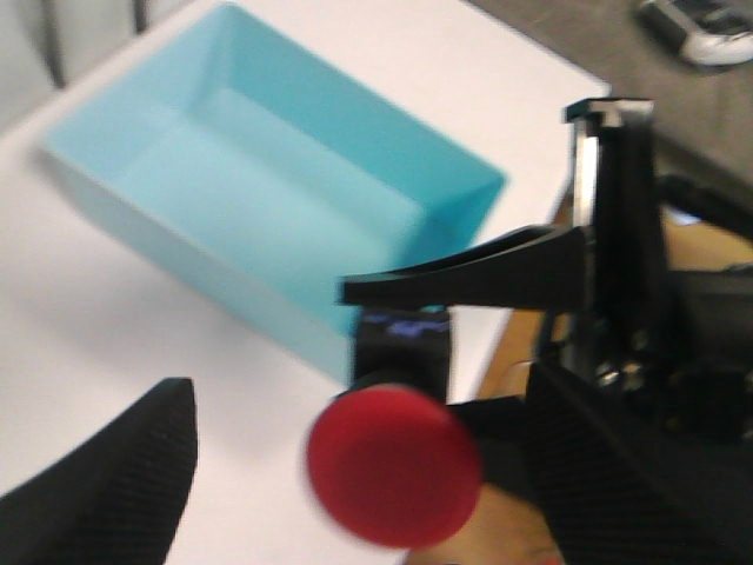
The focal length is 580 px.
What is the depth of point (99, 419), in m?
0.45
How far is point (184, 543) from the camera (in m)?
0.42
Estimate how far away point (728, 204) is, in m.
0.19
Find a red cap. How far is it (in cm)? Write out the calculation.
Pixel: (393, 462)
Edge pixels: (332, 404), (456, 529)
Apparent size = √((456 - 332)² + (529 - 404)²) = 176 px
Actual size ≈ 3.9 cm
Depth = focal length · actual size / apparent size = 580 · 3.9 / 176 = 12.9 cm
